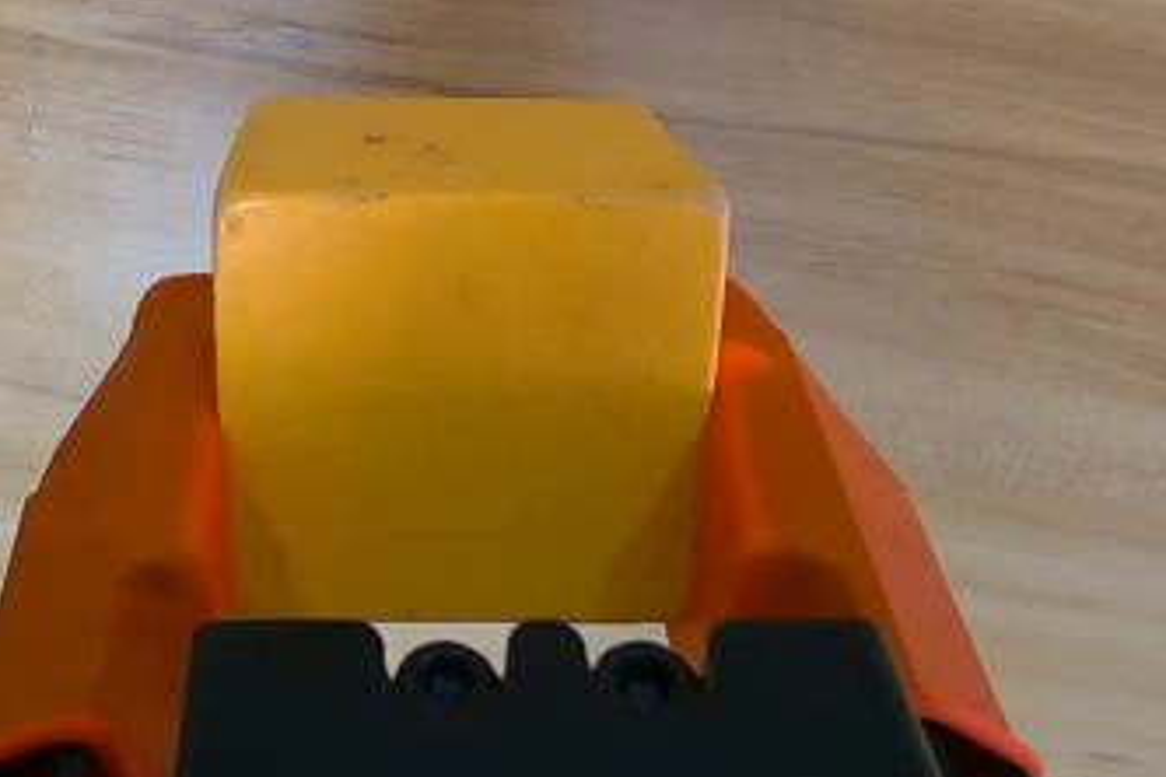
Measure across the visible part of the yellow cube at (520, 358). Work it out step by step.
Actual size ≈ 4.2 cm
Edge pixels: (218, 358), (716, 358)
Size in the image = 716 − 218 = 498 px
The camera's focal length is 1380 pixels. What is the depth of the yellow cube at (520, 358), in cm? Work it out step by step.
Distance = focal length × actual size ÷ size in the image = 1380 × 4.2 ÷ 498 = 11.6 cm
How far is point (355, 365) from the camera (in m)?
0.114
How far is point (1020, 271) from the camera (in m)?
0.242
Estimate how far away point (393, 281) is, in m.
0.112
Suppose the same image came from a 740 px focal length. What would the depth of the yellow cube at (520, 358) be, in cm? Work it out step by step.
Distance = focal length × actual size ÷ size in the image = 740 × 4.2 ÷ 498 = 6.2 cm
